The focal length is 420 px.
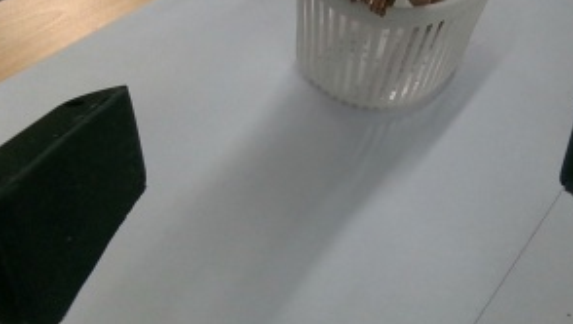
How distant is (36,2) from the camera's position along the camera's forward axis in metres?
0.345

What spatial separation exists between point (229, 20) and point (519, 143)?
0.716 ft

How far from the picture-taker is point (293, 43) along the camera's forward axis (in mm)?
298

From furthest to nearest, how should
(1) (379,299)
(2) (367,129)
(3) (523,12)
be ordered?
(3) (523,12) → (2) (367,129) → (1) (379,299)

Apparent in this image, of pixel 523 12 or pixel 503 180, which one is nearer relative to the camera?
pixel 503 180

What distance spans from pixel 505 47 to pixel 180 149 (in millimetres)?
242

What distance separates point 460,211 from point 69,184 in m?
0.216

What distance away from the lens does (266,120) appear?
268 mm

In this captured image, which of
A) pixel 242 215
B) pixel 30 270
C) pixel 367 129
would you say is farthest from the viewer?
pixel 367 129

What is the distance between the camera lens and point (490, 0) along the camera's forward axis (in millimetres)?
322

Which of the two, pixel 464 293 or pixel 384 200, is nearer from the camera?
pixel 464 293

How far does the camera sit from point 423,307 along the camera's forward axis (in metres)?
0.212

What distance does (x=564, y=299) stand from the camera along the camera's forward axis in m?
0.213

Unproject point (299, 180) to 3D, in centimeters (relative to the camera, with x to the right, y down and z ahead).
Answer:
(0.8, 1.1, 24.7)

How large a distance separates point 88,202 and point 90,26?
0.991ft

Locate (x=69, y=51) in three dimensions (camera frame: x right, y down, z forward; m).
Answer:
(-0.145, -0.074, 0.294)

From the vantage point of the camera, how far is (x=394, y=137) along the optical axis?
0.261m

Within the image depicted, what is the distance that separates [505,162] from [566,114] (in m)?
0.066

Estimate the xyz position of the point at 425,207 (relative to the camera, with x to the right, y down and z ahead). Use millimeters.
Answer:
(80, 26, 238)

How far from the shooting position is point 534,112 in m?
0.270

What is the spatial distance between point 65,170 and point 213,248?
0.166 m

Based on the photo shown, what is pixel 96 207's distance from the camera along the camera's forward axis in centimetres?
7.6
